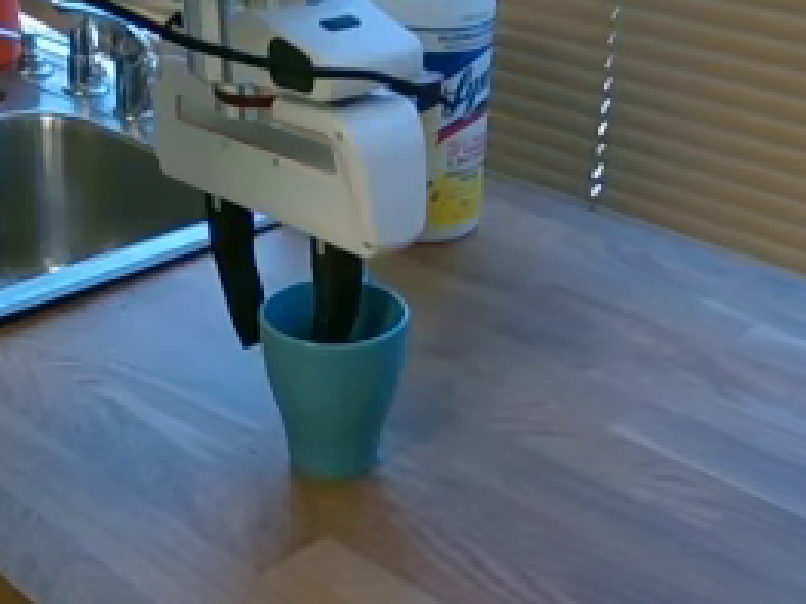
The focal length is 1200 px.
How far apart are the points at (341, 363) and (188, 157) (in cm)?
14.9
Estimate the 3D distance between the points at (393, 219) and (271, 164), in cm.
8.6
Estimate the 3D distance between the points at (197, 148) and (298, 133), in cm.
9.5
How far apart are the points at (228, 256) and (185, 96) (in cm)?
9.4
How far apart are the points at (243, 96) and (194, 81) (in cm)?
6.0
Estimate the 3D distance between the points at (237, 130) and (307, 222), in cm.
7.1
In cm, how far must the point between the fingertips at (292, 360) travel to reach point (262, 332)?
3.8
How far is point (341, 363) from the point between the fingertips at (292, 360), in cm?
5.0
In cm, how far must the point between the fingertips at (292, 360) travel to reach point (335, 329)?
6.6
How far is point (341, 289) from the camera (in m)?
0.640
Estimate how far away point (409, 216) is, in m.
0.589
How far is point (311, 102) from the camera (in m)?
0.573
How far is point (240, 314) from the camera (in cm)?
72.4
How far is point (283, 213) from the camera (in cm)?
63.7
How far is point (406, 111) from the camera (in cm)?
57.7
